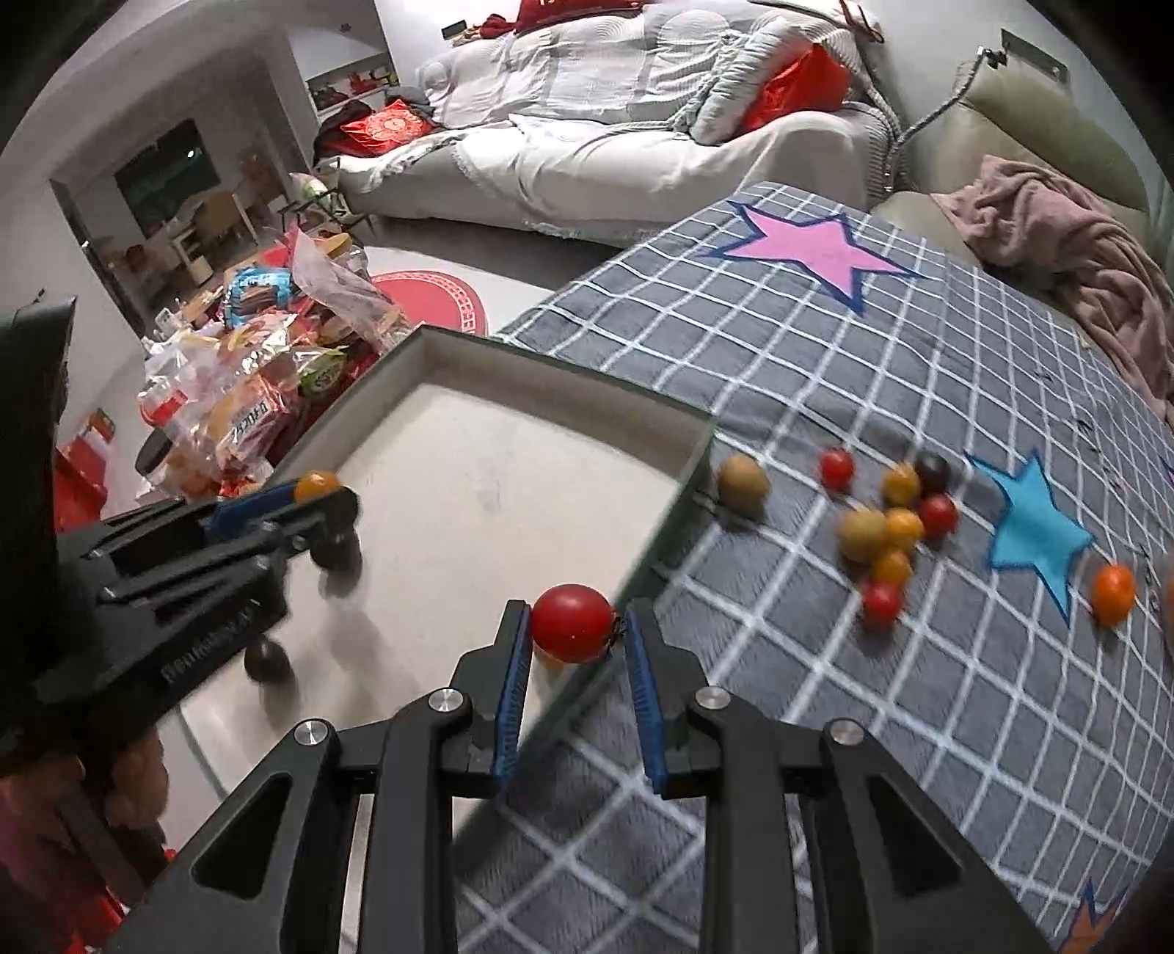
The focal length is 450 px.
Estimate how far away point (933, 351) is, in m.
0.256
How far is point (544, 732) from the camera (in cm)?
16.6
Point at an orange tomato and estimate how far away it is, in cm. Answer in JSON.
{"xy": [316, 483], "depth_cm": 16.4}
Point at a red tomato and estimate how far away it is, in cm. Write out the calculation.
Position in the image: (571, 621)
Opposite edges: (574, 583), (574, 664)
Span in pixels = 664 − 583 = 81 px
True span ≈ 2.2 cm
Depth = focal length × true span / span in pixels = 450 × 2.2 / 81 = 12.2 cm
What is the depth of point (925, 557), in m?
0.180
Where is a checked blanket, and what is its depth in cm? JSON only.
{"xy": [807, 366], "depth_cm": 26.2}
